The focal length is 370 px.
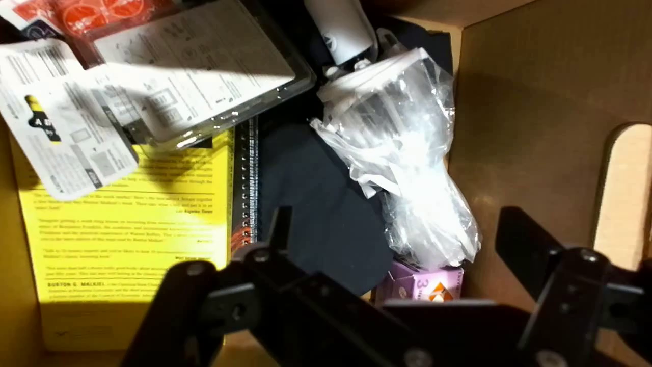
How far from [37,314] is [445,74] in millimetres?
374

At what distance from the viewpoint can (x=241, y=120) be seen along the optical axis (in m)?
0.257

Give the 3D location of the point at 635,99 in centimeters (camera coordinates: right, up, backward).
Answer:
(18.4, 5.1, -22.4)

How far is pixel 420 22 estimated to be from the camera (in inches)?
14.90

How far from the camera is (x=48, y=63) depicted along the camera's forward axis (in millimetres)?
234

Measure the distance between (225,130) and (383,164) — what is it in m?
0.133

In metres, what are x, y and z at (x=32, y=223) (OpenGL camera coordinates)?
(-0.211, -0.028, -0.266)

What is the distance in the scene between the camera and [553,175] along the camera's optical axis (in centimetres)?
28.0

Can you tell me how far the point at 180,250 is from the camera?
0.292 metres

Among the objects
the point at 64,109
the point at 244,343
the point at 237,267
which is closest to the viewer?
the point at 237,267

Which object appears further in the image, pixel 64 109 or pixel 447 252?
pixel 447 252

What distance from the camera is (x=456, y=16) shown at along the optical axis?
37.0cm

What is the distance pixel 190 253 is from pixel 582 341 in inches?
10.74

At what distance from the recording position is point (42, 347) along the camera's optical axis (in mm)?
293

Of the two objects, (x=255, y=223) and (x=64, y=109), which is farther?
(x=255, y=223)

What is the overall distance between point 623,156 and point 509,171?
108mm

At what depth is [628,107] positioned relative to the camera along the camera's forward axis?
0.228 meters

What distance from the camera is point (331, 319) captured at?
82mm

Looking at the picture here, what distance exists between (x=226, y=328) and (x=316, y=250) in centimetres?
23.1

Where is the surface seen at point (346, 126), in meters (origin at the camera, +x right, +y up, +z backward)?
(0.015, 0.048, -0.315)

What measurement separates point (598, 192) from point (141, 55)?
30.8 cm

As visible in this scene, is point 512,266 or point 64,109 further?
point 64,109

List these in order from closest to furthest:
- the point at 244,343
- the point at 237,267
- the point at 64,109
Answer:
the point at 237,267
the point at 64,109
the point at 244,343
